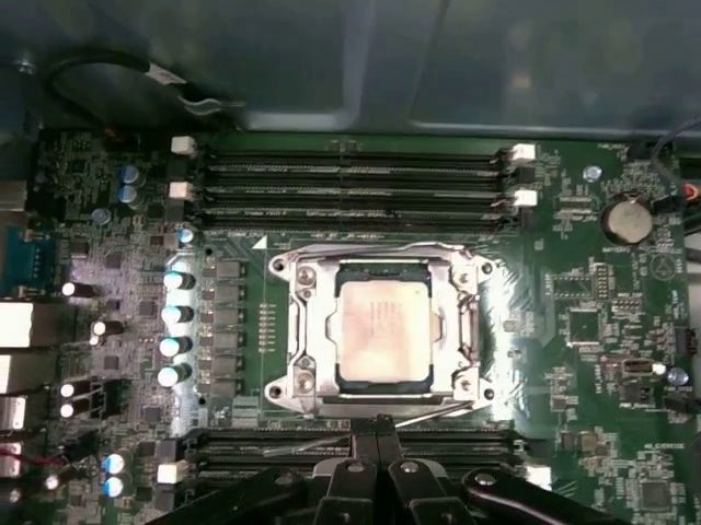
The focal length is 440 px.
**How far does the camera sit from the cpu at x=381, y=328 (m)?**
0.186m

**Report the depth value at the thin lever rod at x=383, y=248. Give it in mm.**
193mm

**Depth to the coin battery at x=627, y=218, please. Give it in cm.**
19.7cm

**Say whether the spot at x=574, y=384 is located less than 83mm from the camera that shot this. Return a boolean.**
false

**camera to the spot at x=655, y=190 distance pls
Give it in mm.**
206mm

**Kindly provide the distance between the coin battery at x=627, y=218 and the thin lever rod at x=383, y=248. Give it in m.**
0.113m

